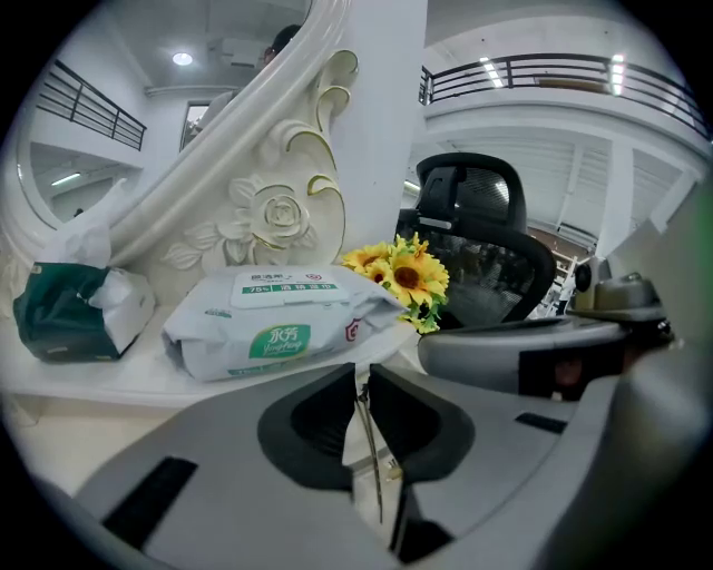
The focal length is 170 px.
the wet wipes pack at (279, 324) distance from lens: 9cm
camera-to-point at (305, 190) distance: 18cm
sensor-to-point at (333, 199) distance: 19cm
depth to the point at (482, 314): 35cm
